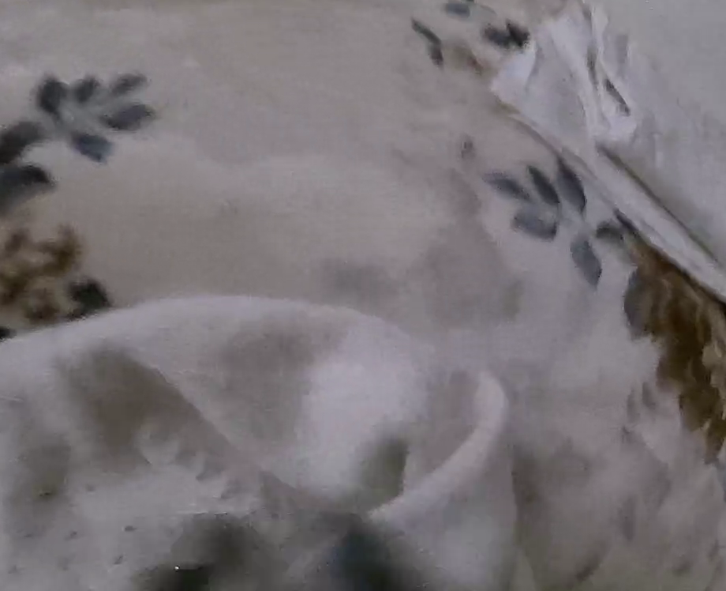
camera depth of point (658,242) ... 27.0 cm
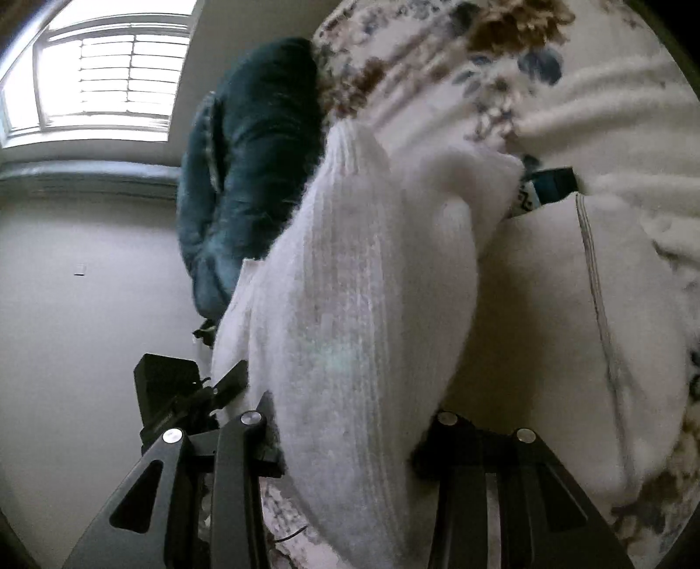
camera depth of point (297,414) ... 6.7 cm
